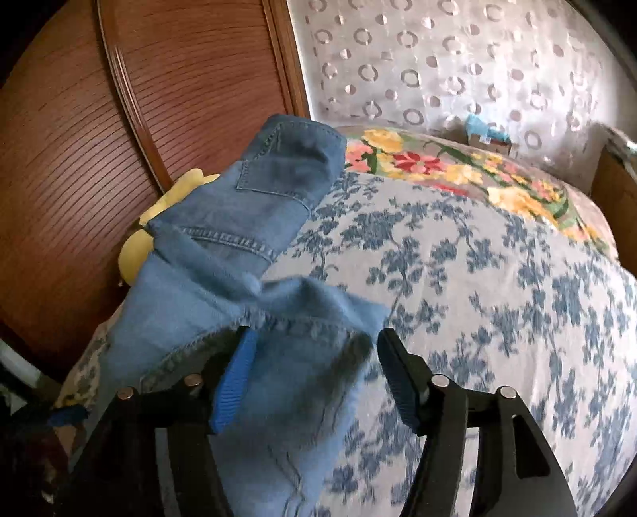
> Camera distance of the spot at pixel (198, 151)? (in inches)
The camera is 25.1 in from the spot at pixel (198, 151).
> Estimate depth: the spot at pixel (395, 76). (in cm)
It's 125.2 cm away.
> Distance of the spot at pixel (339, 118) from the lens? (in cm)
Close to 173.0 cm.
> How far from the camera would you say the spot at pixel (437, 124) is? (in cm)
Its depth is about 137.8 cm.
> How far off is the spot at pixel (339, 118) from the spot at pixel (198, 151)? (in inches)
Roughly 59.1 in.
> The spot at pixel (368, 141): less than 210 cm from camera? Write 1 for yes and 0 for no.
1
